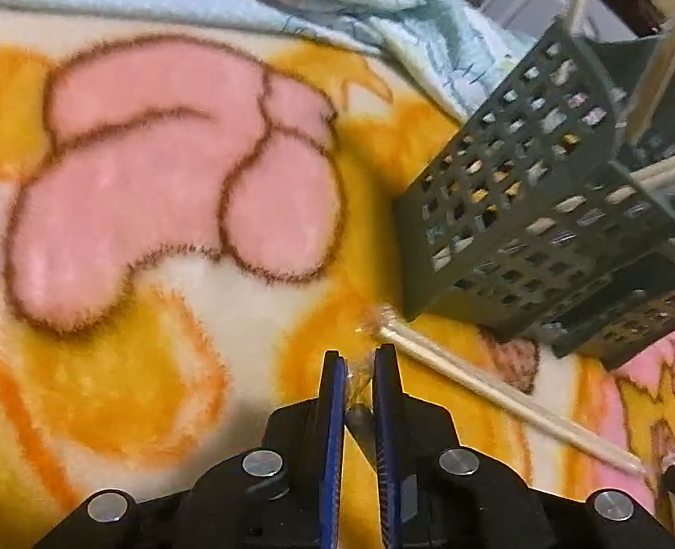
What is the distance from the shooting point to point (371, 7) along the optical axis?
30.5 centimetres

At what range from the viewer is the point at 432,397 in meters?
0.192

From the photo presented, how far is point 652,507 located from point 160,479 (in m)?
0.283

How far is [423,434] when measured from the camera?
3.51 inches

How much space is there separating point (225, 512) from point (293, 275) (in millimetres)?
125

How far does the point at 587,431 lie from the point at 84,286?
24.1 cm

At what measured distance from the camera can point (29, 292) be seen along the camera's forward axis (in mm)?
128

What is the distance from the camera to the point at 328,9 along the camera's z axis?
0.958 feet

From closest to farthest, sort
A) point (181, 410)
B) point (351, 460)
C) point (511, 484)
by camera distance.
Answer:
point (511, 484) → point (181, 410) → point (351, 460)

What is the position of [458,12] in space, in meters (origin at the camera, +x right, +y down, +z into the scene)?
(0.104, -0.225, 0.377)

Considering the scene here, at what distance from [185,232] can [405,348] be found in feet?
0.309

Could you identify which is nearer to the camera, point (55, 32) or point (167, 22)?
point (55, 32)

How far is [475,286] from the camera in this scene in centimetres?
20.0

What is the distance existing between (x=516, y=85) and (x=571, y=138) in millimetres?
42

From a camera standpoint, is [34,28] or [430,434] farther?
[34,28]

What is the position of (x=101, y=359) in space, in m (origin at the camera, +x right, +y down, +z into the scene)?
(-0.069, 0.025, 0.132)

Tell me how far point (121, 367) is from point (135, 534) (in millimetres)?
78

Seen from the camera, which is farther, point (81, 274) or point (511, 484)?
point (81, 274)

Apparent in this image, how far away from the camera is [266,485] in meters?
0.074

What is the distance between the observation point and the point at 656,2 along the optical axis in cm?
134.5

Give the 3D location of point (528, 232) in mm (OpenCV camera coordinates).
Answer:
(70, -15, 172)

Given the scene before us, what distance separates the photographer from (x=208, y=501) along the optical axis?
6.9 centimetres

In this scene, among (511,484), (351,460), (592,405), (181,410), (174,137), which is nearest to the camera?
(511,484)
